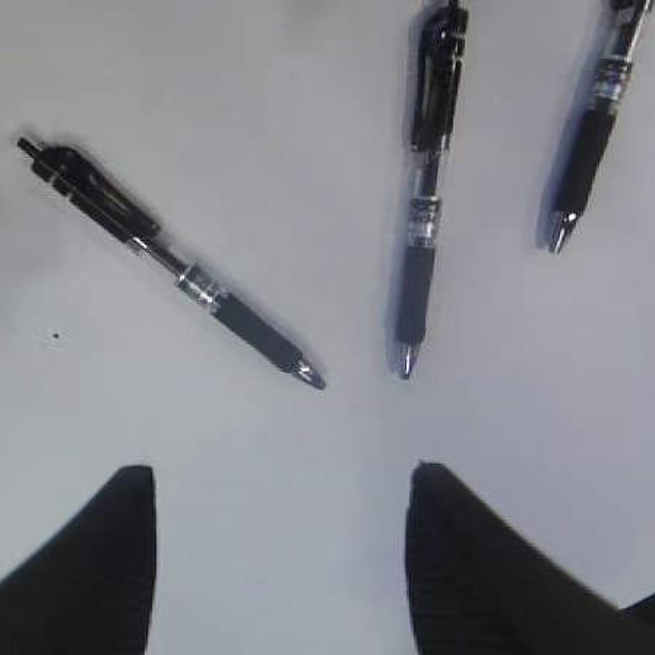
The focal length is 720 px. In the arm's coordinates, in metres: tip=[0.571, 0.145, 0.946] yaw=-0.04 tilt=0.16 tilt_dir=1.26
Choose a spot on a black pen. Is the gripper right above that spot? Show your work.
Black pen: pixel (445, 29)
Going straight down, the gripper lands at: (258, 320)
Error right in the picture ≈ 0.067 m
Error up in the picture ≈ 0.107 m
Picture right, in the arm's axes = (cos(yaw), sin(yaw)) = (cos(-0.04), sin(-0.04)) = (0.999, -0.040)
Picture up, in the arm's axes = (-sin(yaw), cos(yaw)) = (0.040, 0.999)
Move = error right * picture right + error up * picture up = 0.067 * (0.999, -0.040) + 0.107 * (0.040, 0.999) = (0.071, 0.104) m
Target = tip + move = (0.571, 0.145) + (0.071, 0.104) = (0.642, 0.249) m
Distance to move = sqrt(0.071^2 + 0.104^2) = 0.126 m
Lined up (within 0.02 m)? 0.126 >= 0.02, so no
